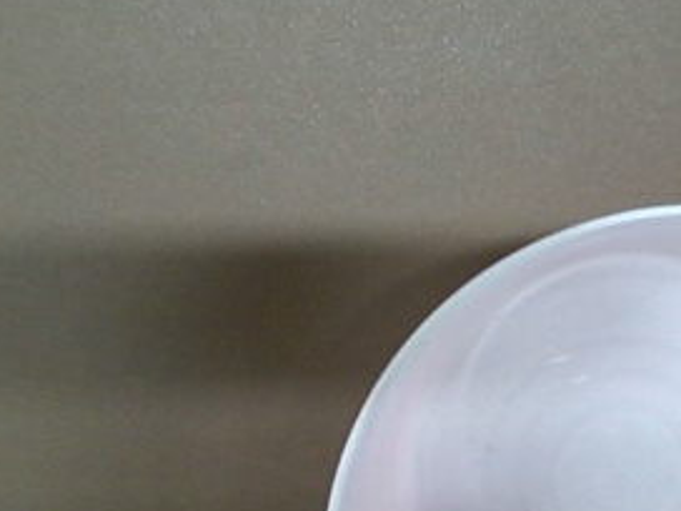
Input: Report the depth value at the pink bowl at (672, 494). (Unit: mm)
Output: The pink bowl at (672, 494) lies at roughly 198 millimetres from the camera.
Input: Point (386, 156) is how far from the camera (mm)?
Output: In this image, the depth of point (386, 156) is roughly 193 millimetres.
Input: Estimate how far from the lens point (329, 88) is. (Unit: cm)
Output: The distance between the lens and point (329, 88) is 19.2 centimetres.
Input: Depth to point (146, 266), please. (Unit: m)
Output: Seen from the camera, point (146, 266) lies at a depth of 0.197 metres.
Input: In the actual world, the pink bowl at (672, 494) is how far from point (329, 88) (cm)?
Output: The 3D distance between the pink bowl at (672, 494) and point (329, 88) comes to 11.0 centimetres.
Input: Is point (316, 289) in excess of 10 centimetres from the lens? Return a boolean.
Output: true
